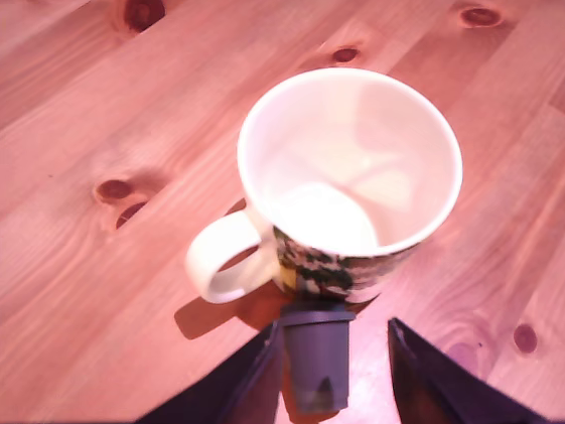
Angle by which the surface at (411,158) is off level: 84°
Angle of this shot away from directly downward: 29°
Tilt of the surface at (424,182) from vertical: 6°
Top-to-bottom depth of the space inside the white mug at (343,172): 75 millimetres
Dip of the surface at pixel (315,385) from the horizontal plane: 28°
